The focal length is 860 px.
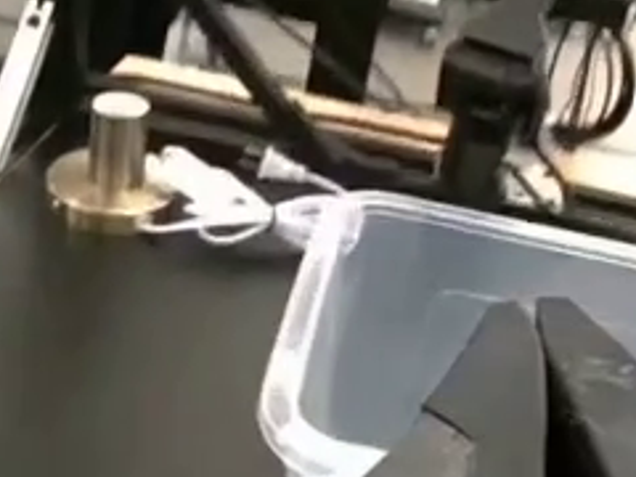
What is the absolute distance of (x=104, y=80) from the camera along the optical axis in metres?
0.803

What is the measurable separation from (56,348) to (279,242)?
0.625 feet

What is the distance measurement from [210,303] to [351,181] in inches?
8.32

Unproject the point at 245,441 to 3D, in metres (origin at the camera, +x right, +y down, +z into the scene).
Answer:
(-0.038, 0.112, 0.496)

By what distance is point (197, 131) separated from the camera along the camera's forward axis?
0.784m

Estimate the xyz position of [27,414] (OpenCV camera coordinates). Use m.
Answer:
(-0.153, 0.094, 0.491)

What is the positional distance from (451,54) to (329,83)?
24.4 centimetres

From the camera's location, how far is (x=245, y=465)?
481 millimetres

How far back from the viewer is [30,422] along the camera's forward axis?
19.14 inches

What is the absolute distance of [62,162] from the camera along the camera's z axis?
2.276 feet

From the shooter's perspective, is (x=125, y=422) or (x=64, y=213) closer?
(x=125, y=422)

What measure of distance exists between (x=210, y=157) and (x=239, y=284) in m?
0.172

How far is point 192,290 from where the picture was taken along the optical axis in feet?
1.983

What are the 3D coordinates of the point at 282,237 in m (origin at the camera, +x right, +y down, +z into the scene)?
(-0.025, -0.002, 0.675)

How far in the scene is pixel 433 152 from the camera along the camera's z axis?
792mm

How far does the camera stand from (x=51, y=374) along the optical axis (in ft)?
1.702

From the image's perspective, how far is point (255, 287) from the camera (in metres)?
0.618

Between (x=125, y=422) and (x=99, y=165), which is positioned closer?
(x=125, y=422)

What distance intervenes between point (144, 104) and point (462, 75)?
241mm

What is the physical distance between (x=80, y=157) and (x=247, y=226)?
0.155 m
